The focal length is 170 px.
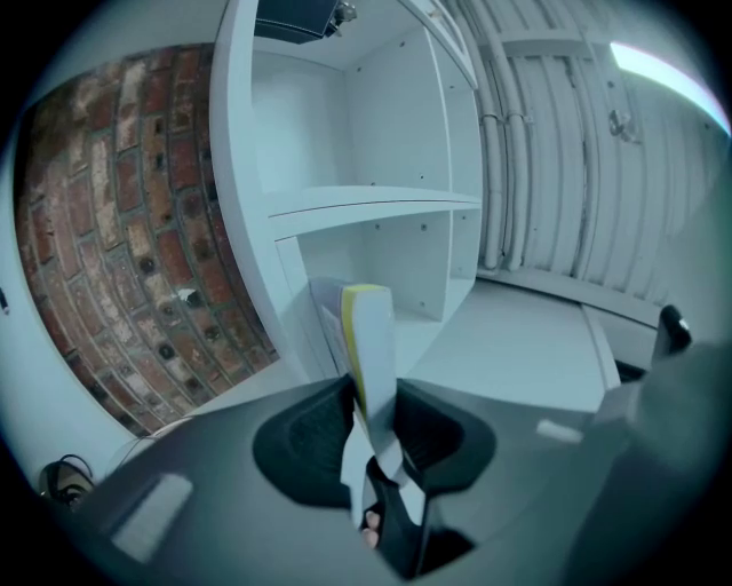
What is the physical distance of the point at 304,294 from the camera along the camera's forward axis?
129mm

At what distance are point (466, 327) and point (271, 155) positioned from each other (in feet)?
3.38

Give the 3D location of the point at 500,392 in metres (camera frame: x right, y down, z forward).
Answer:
(0.485, 0.370, 0.502)

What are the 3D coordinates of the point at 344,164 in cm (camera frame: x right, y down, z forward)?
(-6.2, -31.3, 36.0)

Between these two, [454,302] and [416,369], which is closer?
[454,302]

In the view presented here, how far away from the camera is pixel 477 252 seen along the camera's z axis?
55.3cm

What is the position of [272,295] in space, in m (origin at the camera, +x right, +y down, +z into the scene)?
(-0.066, 0.002, 0.108)

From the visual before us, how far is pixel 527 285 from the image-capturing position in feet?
3.44

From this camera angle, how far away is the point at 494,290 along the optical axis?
1.18m

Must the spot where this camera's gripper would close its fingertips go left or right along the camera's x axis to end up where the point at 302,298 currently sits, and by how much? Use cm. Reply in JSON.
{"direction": "left", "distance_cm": 6.1}

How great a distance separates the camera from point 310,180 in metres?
0.32

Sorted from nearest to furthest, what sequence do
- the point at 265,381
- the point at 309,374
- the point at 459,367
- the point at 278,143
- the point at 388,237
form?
the point at 309,374 → the point at 278,143 → the point at 265,381 → the point at 388,237 → the point at 459,367

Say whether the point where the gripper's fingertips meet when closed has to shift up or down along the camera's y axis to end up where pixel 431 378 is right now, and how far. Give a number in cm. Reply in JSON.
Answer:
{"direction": "down", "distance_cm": 28.4}

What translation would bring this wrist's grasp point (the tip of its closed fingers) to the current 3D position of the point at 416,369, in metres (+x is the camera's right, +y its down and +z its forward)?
(0.186, 0.265, 0.565)

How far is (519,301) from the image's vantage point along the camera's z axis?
99.4 cm

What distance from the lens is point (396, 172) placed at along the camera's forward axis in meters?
0.33

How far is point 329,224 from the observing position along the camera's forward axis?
0.13m

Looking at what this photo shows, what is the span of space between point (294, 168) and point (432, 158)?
270 millimetres

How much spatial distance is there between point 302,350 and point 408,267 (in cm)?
33.5

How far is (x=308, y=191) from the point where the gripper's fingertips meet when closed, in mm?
135

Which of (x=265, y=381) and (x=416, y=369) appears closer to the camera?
(x=265, y=381)

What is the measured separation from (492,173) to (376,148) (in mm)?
930

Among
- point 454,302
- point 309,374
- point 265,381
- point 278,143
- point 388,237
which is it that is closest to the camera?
point 309,374

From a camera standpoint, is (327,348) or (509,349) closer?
(327,348)

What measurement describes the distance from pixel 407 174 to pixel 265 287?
1.153ft

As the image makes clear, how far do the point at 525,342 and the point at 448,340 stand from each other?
0.41 meters

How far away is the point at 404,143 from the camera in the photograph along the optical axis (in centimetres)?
28.4
